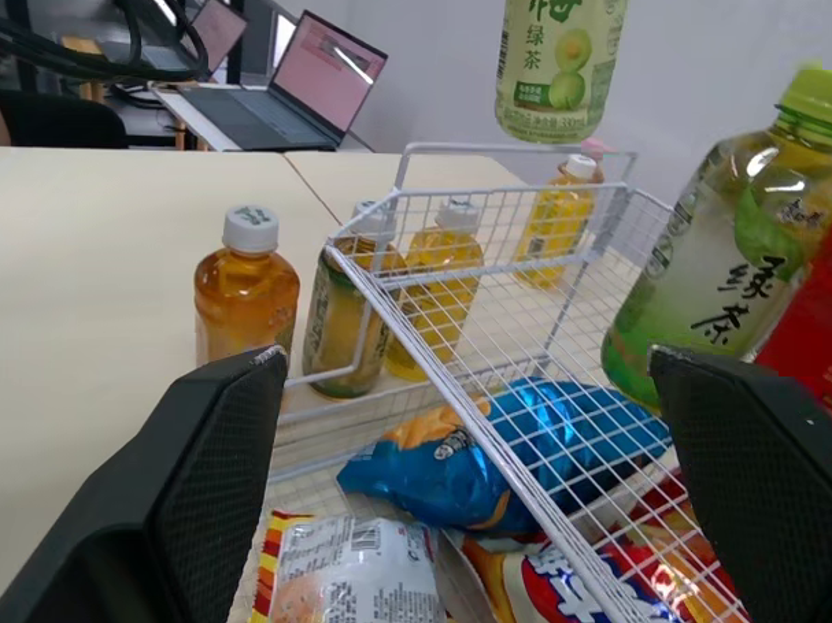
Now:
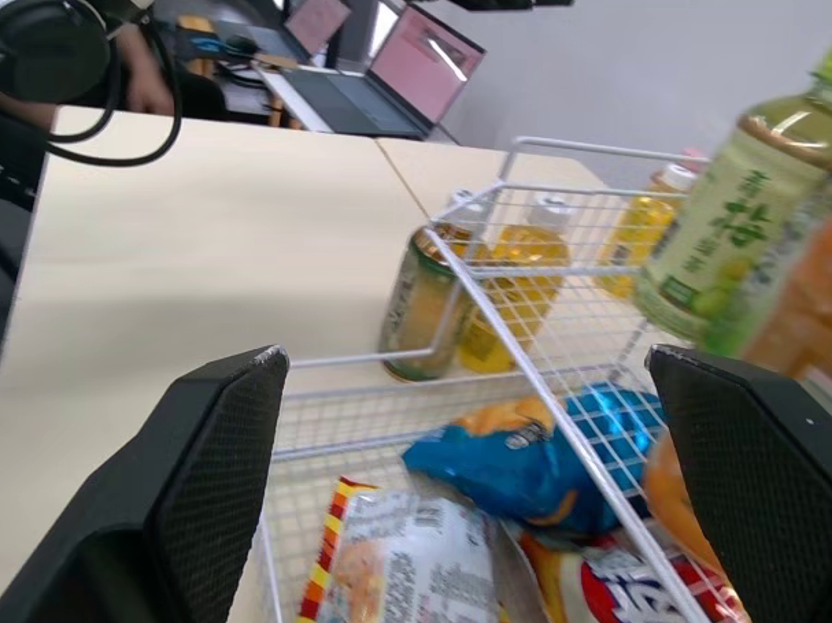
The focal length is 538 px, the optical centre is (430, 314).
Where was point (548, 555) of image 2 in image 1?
[491, 558]
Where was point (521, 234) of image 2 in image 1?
[431, 239]
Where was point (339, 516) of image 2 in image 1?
[273, 553]
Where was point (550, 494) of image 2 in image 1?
[482, 499]
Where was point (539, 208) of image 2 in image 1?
[445, 212]
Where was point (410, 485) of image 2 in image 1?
[347, 507]
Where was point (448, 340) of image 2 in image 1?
[372, 353]
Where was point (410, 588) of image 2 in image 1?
[351, 618]
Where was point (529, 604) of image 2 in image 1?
[479, 609]
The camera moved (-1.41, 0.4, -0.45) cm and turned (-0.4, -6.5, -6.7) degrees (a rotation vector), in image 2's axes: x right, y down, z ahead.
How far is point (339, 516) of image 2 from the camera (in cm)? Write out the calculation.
Same point in image 1: (273, 553)
Lens distortion: small
Without the rotation = (273, 553) rotated by (0.4, 6.5, 6.7) degrees = (312, 526)
Shift in x = 312 − 339 = -27 px
Pixels from centre = 312 − 430 = -118 px
Depth = (focal length × move right − pixels from centre × move ahead) / shift = (538 × (-1.41) − (-118) × (-0.45)) / (-27) = (-758.58 − 53.1) / (-27) = -811.68 / (-27) = 30.1 cm
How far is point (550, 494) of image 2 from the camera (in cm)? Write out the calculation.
Same point in image 1: (482, 499)
Lens distortion: small
Without the rotation = (482, 499) rotated by (0.4, 6.5, 6.7) degrees = (522, 506)
Shift in x = 522 − 550 = -28 px
Pixels from centre = 522 − 430 = 92 px
Depth = (focal length × move right − pixels from centre × move ahead) / shift = (538 × (-1.41) − 92 × (-0.45)) / (-28) = (-758.58 − (-41.4)) / (-28) = -717.18 / (-28) = 25.6 cm
